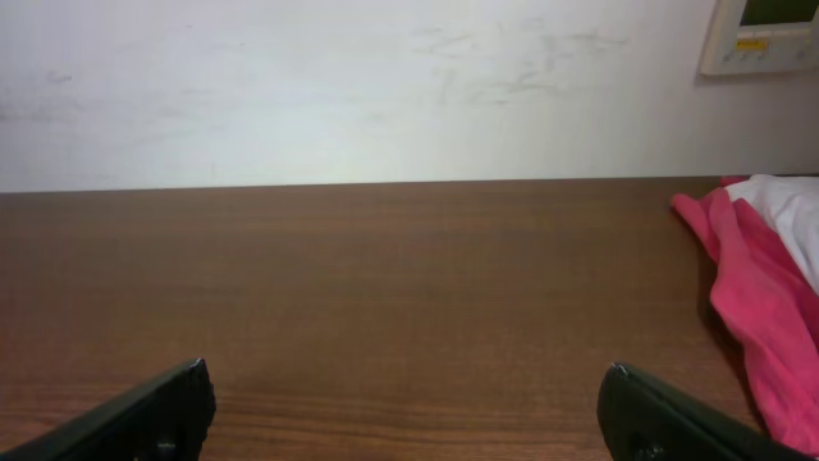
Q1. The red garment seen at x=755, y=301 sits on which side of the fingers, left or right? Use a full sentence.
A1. With respect to the fingers, the red garment seen at x=755, y=301 is located on the right.

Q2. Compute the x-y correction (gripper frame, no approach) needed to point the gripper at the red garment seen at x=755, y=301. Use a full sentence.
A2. It's 29.1 cm to the right and 12.7 cm down in the gripper's frame.

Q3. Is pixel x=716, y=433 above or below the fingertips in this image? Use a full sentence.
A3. In the image, pixel x=716, y=433 is below the fingertips.

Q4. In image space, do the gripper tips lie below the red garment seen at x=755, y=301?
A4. Yes.

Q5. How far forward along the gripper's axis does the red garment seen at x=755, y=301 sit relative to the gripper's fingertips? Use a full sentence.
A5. The gripper's remaining advance to be level with the red garment seen at x=755, y=301 is 21.8 cm.

